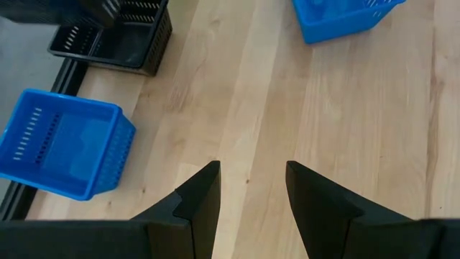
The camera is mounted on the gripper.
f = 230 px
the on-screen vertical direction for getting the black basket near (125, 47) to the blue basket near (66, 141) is down
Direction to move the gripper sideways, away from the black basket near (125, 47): right.
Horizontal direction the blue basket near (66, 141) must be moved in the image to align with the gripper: right.
